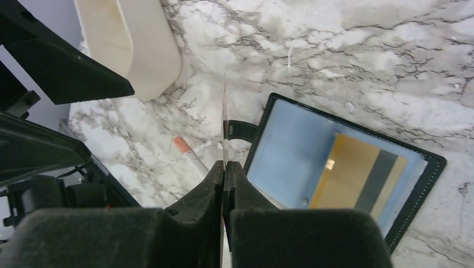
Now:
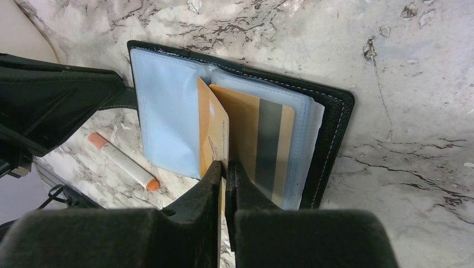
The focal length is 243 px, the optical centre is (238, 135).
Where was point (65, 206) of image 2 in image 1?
[81, 179]
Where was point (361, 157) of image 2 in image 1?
[432, 245]
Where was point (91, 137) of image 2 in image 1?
[177, 139]
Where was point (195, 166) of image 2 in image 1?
[291, 203]
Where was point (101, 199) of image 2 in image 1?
[135, 188]
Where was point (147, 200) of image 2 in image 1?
hidden
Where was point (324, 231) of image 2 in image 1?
on the gripper
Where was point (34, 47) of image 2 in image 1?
[173, 57]
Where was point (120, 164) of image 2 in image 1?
[200, 172]
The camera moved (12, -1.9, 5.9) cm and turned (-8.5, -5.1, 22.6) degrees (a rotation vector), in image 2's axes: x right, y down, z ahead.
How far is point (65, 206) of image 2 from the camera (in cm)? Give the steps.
Match in image 1: (81, 179)
Lens distortion: small
With the camera's turn undone = (81, 179) rotated by (8.5, 5.1, -22.6) degrees = (133, 190)
Shift in x = 133 - 65 = 68 px
Pixels from centre = 133 - 238 = -105 px
Depth = (focal length × move right - pixels from centre × move ahead) / shift = (243 × 12 - (-105) × 5.9) / 68 = (2916 - (-619.5)) / 68 = 3535.5 / 68 = 52.0 cm
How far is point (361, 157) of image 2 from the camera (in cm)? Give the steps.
Match in image 1: (432, 245)
Lens distortion: small
With the camera's turn undone = (432, 245) rotated by (8.5, 5.1, -22.6) degrees = (485, 123)
Shift in x = 485 - 361 = 124 px
Pixels from centre = 485 - 238 = 247 px
Depth = (focal length × move right - pixels from centre × move ahead) / shift = (243 × 12 - 247 × 5.9) / 124 = (2916 - 1457.3) / 124 = 1458.7 / 124 = 11.8 cm
